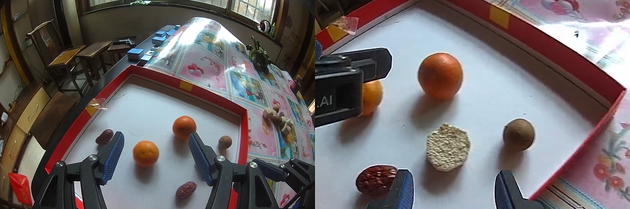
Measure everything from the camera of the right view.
The range from the camera to the round cracker seen at x=448, y=147 is 7 inches.
The distance from the camera to the small brown fruit seen at x=519, y=134 is 7 inches.
